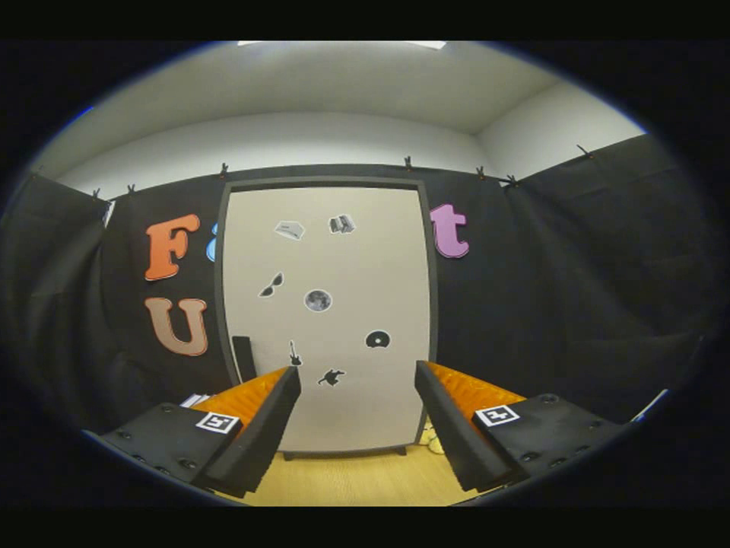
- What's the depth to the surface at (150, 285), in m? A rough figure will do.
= 0.81
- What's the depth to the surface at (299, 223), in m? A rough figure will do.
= 0.48
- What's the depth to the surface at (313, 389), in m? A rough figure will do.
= 0.46
